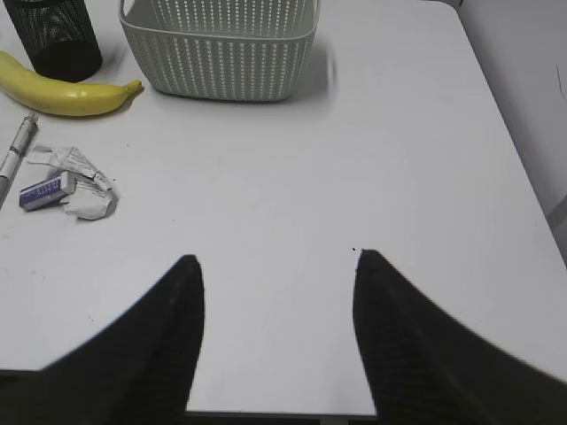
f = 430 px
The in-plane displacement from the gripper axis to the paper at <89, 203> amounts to 6.7 in to the left and 3.8 in down.
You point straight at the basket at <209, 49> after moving 2.5 in to the left and 1.1 in up.
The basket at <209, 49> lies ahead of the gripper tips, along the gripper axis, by 13.9 in.
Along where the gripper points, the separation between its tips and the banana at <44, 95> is 14.1 in.
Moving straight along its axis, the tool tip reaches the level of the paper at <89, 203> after 10.5 in.
